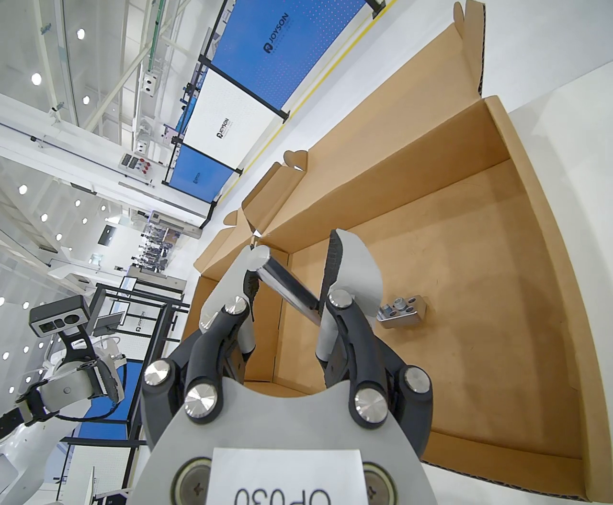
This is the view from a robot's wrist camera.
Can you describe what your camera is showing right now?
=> My gripper is holding a metal cylinder over an open cardboard box with a small metal part inside, in a bright industrial space with another robot arm off to the left.
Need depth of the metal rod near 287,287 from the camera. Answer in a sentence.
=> The z-distance from the camera to the metal rod near 287,287 is 4.4 inches.
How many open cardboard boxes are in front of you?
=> There is one open cardboard box.
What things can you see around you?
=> I can see a gripper with a white label, a metal cylinder, a cardboard box, a small metal part, blue and white partition panels, and a robot arm.
